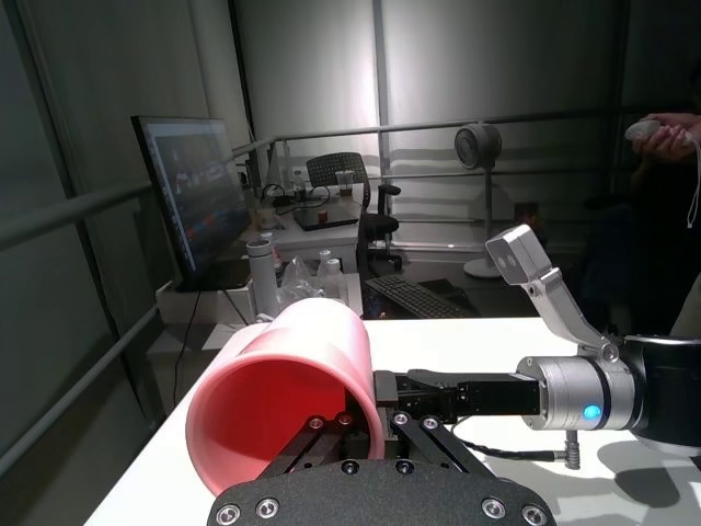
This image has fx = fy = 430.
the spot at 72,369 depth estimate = 1.14 metres.
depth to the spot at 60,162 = 1.19 metres.
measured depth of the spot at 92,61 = 1.40 metres.
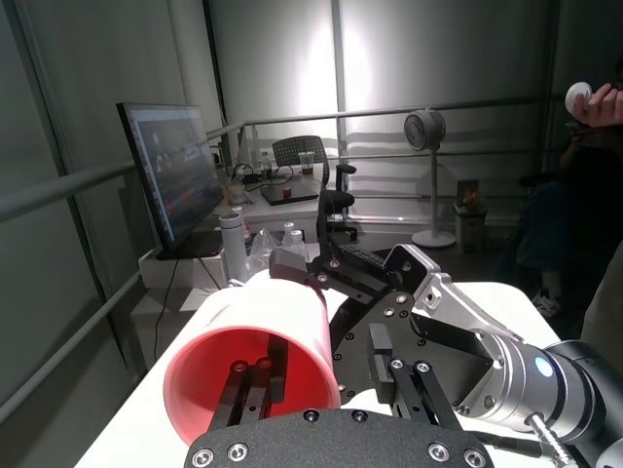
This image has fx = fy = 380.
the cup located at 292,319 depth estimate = 0.15 metres.
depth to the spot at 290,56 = 3.14 metres.
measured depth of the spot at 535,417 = 0.24 metres.
